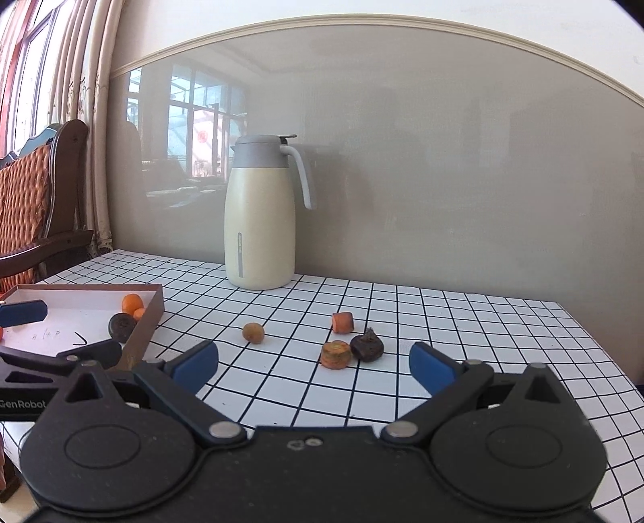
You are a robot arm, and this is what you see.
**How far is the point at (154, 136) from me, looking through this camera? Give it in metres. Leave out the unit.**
0.643

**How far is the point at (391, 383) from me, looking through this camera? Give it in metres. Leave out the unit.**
0.309

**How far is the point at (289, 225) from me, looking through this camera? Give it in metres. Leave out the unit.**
0.525

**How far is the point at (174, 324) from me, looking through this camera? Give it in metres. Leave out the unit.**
0.401

